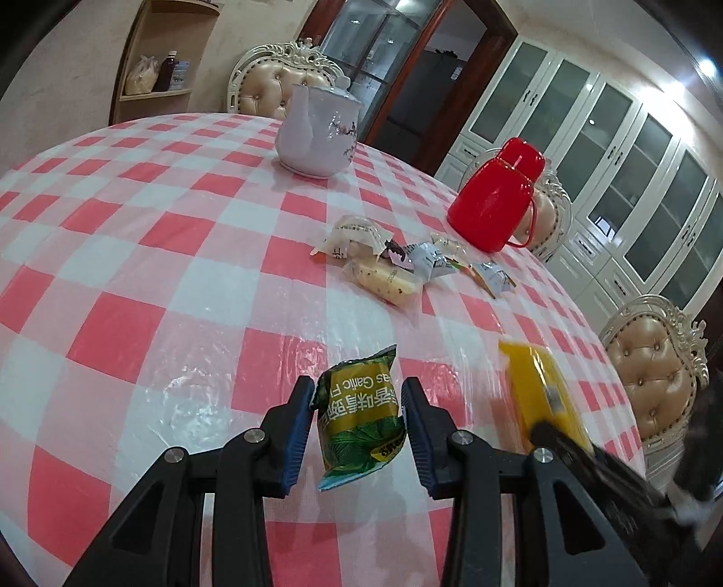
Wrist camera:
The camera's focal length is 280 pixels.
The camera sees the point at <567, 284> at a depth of 1482 mm.
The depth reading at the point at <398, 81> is 1285 mm.
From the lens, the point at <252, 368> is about 149 mm away.
